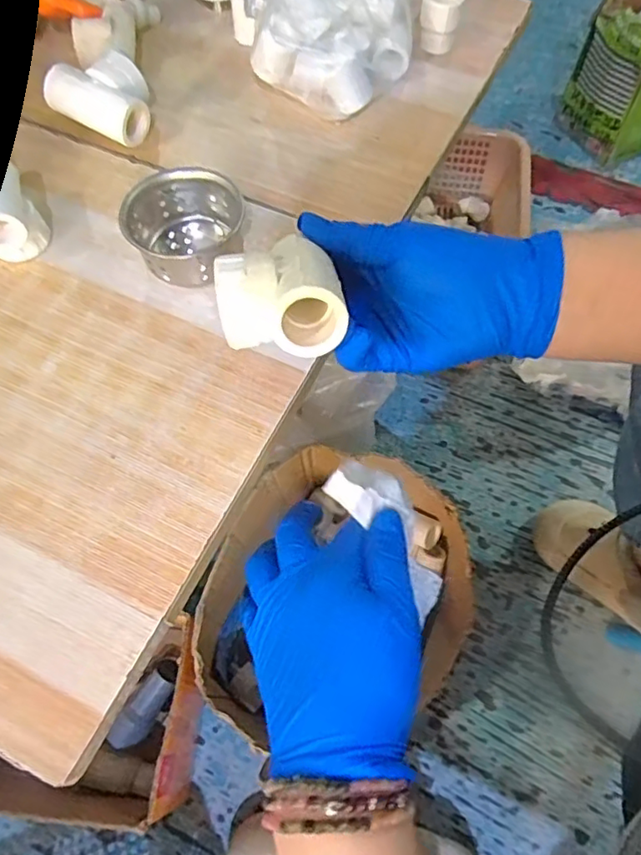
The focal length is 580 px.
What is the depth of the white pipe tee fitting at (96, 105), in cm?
42.4
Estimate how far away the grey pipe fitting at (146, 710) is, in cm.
64.2
